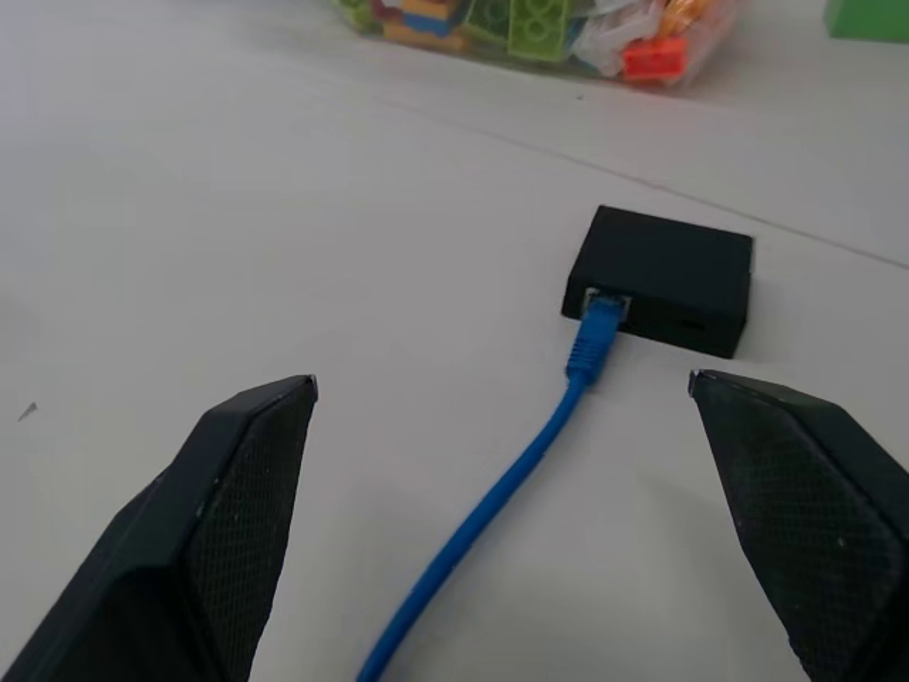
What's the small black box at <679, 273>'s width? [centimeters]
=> ~5.2 centimeters
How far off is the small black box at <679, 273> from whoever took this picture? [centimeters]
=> ~17.6 centimeters
